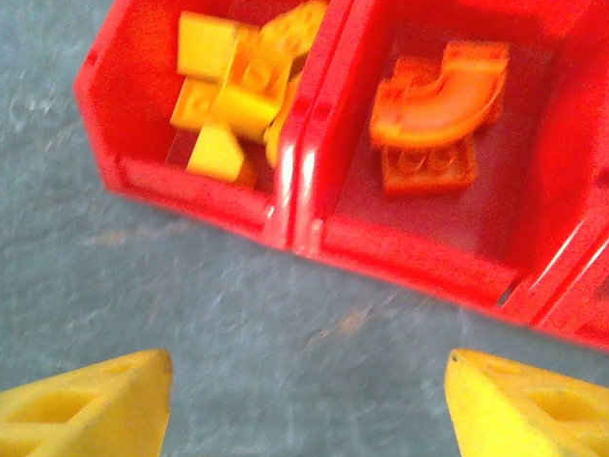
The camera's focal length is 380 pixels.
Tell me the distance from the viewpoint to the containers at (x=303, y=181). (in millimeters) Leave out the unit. 170
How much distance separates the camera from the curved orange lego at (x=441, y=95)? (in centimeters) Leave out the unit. 19.9
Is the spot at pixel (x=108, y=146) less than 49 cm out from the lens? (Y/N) Y
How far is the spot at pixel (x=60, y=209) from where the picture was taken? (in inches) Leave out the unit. 10.4
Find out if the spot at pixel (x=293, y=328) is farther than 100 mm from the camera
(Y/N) Y
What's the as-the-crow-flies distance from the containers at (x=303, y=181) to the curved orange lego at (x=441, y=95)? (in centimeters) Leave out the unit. 9.3
